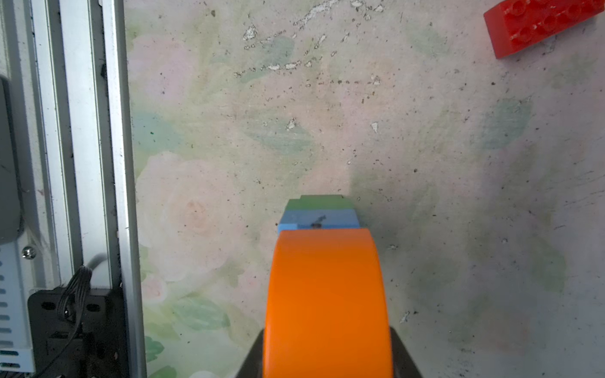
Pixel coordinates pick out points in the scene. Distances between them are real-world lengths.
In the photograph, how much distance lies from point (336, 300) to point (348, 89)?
171 mm

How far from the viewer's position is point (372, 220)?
0.765 ft

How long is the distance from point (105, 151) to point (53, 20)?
93 mm

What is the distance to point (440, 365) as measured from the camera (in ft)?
0.84

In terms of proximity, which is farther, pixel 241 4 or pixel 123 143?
pixel 123 143

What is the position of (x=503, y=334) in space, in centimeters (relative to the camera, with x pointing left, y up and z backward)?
(-17.5, -11.7, -24.9)

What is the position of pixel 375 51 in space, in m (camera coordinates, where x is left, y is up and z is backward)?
(-0.055, 0.095, -0.208)

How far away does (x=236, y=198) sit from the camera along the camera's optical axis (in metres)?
0.23

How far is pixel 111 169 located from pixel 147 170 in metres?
0.03

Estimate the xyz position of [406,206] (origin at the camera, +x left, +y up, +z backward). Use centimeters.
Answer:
(-8.5, -1.3, -23.0)

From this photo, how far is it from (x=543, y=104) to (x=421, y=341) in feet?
0.67

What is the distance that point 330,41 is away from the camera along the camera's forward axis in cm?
20.8

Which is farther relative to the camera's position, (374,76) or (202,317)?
(202,317)

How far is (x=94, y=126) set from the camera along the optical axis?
22.9 centimetres

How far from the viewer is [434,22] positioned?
203 mm

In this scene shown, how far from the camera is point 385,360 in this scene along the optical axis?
72 mm

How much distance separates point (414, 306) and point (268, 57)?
0.727 ft

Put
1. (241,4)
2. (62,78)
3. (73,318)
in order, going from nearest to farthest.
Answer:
(241,4) → (62,78) → (73,318)

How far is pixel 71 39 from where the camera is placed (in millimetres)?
218

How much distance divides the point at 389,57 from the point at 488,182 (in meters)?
0.12

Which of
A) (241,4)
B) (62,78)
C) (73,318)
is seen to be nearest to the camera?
(241,4)

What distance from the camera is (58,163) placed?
23.6 centimetres

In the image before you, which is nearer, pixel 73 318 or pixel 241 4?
pixel 241 4
